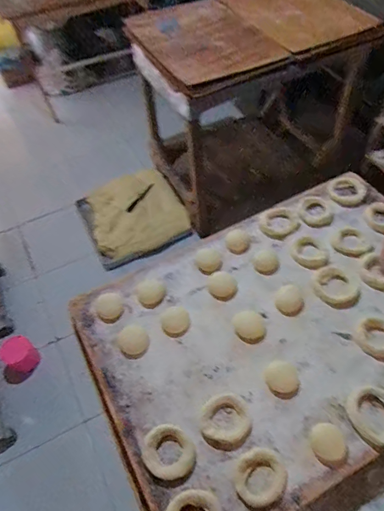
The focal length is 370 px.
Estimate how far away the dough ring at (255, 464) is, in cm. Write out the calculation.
Edges: (257, 447), (257, 510)
Real size ≈ 7.9 cm
Size in pixels = 510 - 447 = 63 px
Distance = focal length · real size / size in pixels = 370 · 7.9 / 63 = 46.4 cm
